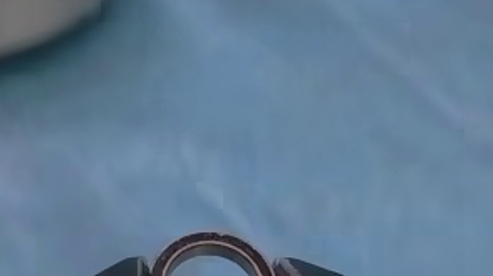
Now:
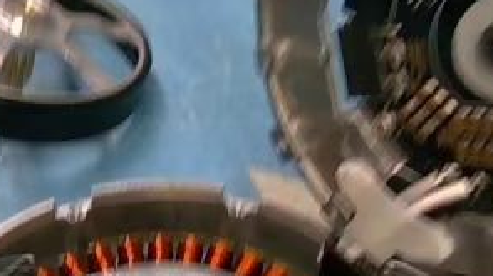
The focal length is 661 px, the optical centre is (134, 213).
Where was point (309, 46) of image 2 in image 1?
out of view
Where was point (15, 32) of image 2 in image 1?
out of view
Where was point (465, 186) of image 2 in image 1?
out of view
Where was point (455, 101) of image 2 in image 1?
out of view
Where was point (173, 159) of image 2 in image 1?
out of view
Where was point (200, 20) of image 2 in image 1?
out of view
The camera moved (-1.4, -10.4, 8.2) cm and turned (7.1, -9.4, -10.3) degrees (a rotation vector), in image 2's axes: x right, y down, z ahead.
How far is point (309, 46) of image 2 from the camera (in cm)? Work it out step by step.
In image 1: out of view, so can't triangulate
Depth by eye ≈ 11.8 cm
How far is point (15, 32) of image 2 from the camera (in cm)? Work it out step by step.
In image 1: out of view, so can't triangulate
Depth by eye ≈ 19.9 cm
